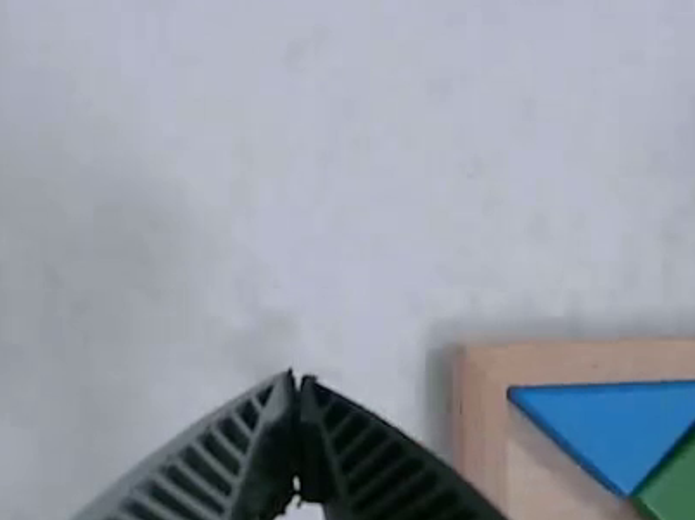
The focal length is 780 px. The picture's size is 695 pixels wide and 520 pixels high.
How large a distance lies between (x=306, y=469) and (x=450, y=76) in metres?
0.093

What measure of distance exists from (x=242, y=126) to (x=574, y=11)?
0.250ft

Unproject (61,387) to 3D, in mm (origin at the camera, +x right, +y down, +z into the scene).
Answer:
(-59, 26, 161)

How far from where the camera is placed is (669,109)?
17.1 centimetres

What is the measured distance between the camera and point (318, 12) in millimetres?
168

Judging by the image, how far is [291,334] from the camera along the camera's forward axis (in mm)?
164

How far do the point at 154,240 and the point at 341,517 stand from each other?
0.280 ft

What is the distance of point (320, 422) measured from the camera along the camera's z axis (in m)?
0.112

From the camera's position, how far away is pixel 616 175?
170 millimetres

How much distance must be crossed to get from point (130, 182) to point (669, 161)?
0.380ft

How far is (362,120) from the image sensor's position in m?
0.167

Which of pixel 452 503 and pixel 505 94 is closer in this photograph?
pixel 452 503

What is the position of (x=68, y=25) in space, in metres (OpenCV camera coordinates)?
(-0.059, -0.050, 0.165)

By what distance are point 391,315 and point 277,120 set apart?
4.8cm

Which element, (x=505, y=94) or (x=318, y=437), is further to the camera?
(x=505, y=94)

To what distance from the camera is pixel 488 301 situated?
6.55 inches

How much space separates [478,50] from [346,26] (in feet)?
0.095

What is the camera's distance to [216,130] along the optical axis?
0.166 metres

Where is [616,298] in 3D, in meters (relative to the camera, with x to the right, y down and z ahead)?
(0.058, 0.008, 0.168)

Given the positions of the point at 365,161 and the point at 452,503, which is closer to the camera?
the point at 452,503

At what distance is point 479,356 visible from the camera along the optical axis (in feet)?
0.519
